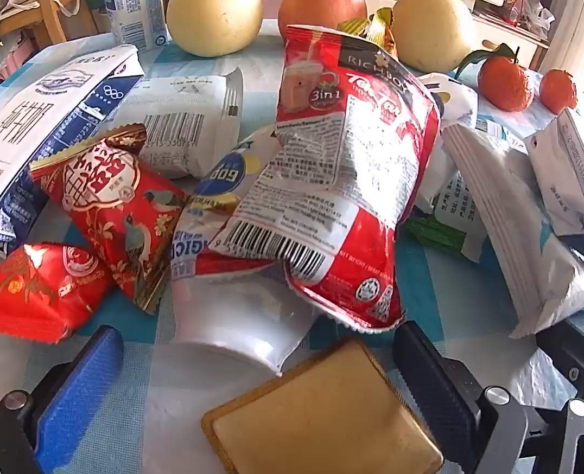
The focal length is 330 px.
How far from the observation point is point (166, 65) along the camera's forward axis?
23.2cm

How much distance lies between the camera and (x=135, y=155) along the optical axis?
121mm

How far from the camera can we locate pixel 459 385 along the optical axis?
75 millimetres

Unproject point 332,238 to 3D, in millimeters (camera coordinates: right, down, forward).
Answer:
(11, 0, 87)

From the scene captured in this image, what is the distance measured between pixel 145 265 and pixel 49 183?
52 millimetres

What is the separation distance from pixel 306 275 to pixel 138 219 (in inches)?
2.57

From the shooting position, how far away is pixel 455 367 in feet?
0.27

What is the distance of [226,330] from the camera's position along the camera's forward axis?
92 mm

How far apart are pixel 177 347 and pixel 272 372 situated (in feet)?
0.12

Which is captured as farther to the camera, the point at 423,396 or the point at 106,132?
the point at 106,132

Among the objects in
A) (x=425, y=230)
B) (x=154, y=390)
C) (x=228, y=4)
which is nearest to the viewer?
(x=154, y=390)

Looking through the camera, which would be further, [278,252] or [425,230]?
[425,230]

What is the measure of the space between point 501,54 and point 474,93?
0.13 metres

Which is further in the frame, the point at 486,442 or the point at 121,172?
the point at 121,172

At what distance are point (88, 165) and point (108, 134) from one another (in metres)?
0.02

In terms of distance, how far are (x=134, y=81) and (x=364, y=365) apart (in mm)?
191

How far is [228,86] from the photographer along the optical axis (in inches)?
7.35

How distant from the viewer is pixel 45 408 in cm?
5.6

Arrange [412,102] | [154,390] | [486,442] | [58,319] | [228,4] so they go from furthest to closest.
[228,4] > [412,102] > [154,390] > [58,319] > [486,442]

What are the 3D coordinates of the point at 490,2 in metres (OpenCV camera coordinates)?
(0.891, -0.994, 0.981)

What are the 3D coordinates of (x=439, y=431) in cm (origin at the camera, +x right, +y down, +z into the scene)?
(4.2, 5.3, 7.5)

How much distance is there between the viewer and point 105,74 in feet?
0.45

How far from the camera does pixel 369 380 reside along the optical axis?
10.2 cm
